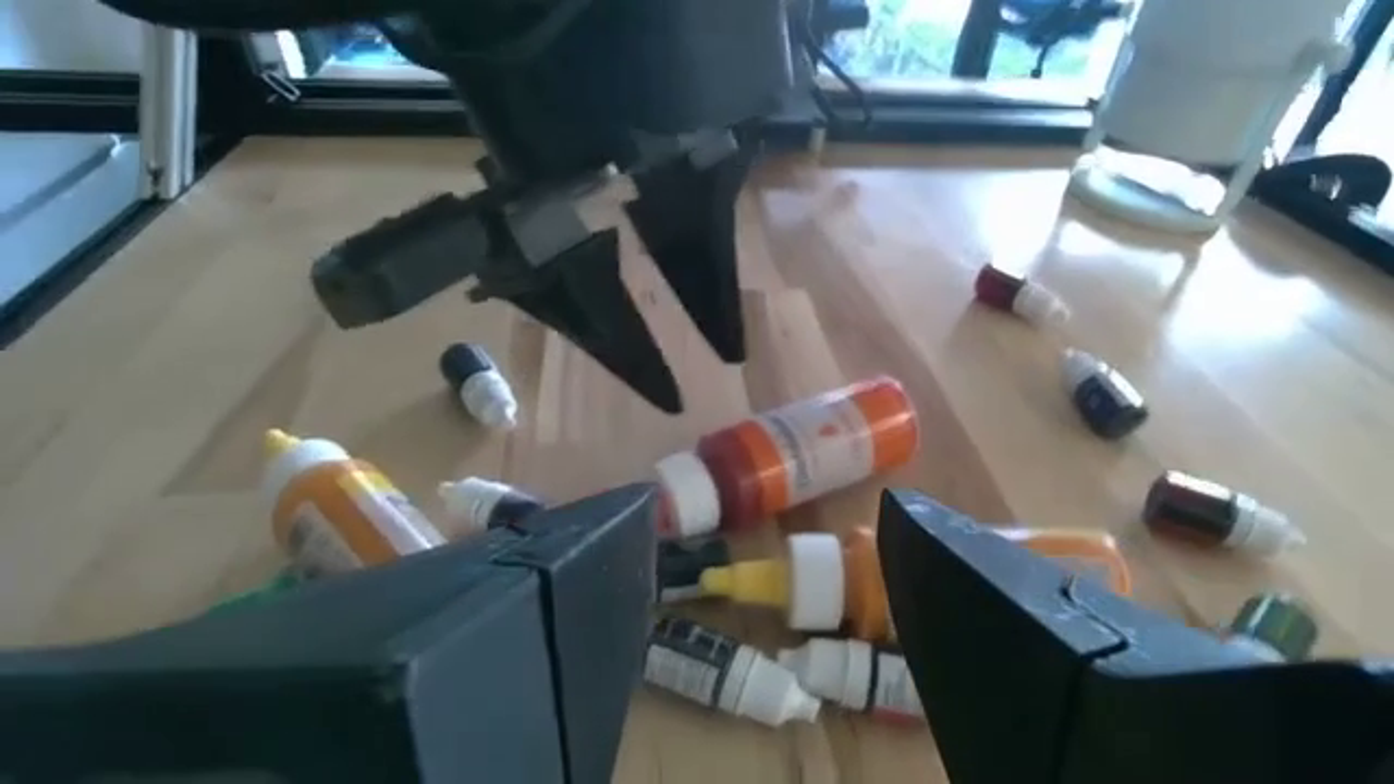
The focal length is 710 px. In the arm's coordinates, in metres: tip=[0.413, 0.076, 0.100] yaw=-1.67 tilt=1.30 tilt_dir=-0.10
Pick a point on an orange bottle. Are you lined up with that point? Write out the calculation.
Orange bottle: pixel (806, 456)
Going straight down, the gripper lands: below the image
Offset right in the image ≈ 0.022 m
Offset up in the image ≈ 0.103 m
Image right, in the arm's axes = (cos(yaw), sin(yaw)) = (cos(-1.67), sin(-1.67)) = (-0.099, -0.995)
Image up, in the arm's axes = (-sin(yaw), cos(yaw)) = (0.995, -0.099)
Move = offset right · image right + offset up · image up = 0.022 · (-0.099, -0.995) + 0.103 · (0.995, -0.099) = (0.100, -0.032) m
Target = tip + move = (0.413, 0.076) + (0.100, -0.032) = (0.513, 0.044) m
Length of the move = √(0.100² + (-0.032)²) = 0.105 m
Lined up (within 0.02 m)? 0.105 ≥ 0.02, so no
